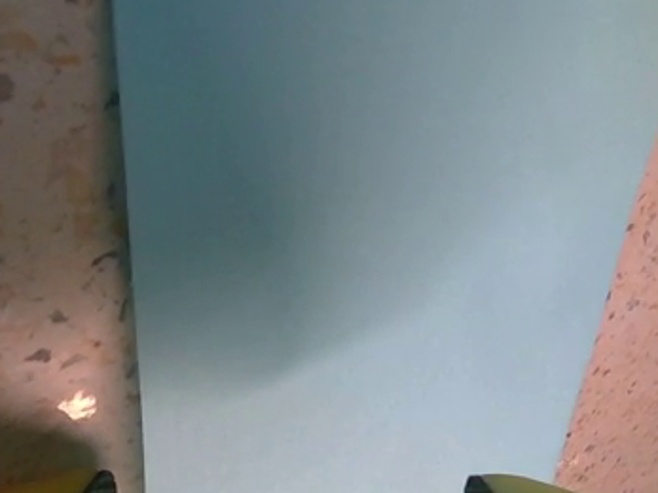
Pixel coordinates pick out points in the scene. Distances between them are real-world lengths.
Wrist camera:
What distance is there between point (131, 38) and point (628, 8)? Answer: 7.9 cm
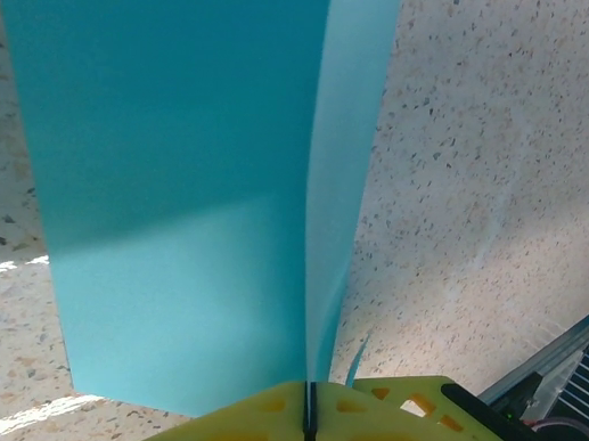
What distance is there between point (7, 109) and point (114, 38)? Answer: 2.4 cm
